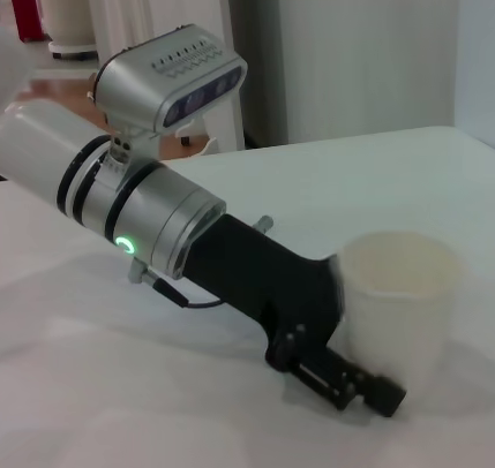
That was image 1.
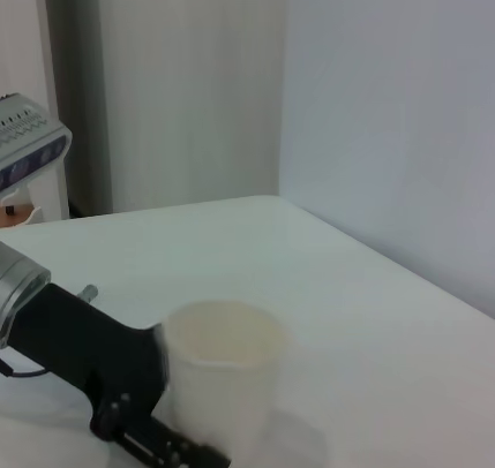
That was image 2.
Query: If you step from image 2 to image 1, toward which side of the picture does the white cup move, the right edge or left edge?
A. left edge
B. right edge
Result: B. right edge
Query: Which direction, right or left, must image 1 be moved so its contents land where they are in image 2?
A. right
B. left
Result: B. left
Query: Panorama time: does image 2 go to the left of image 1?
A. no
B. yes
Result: A. no
